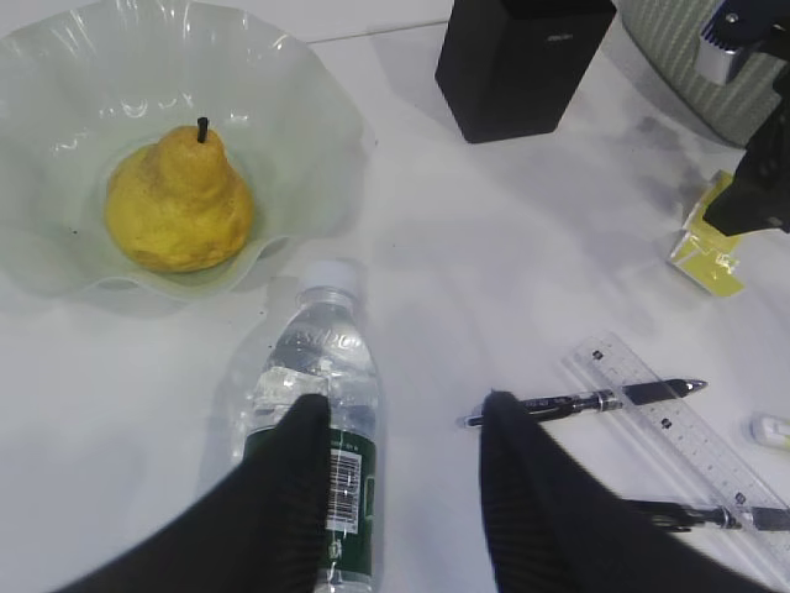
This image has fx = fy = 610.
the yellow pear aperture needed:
6.8 cm.
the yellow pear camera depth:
29.7 cm.
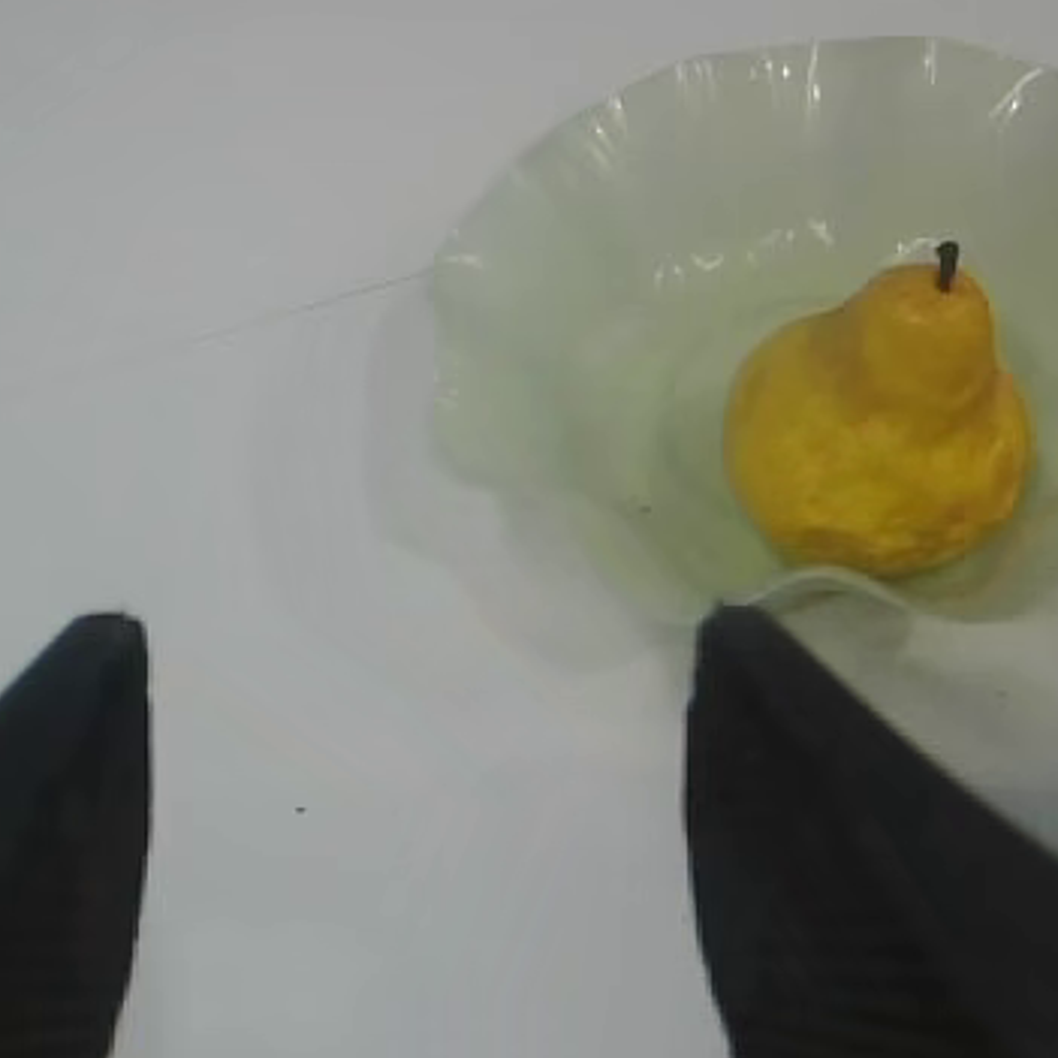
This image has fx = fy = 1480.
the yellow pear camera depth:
35.2 cm.
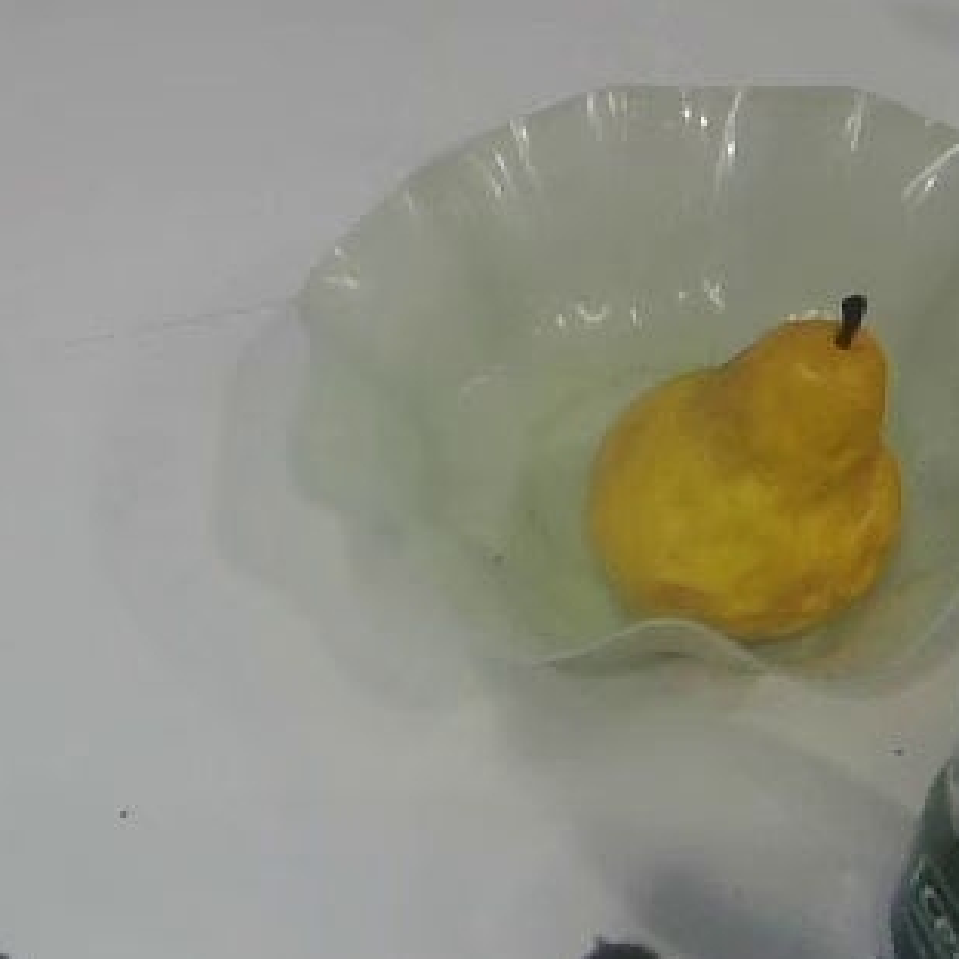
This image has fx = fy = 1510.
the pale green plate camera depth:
46.4 cm.
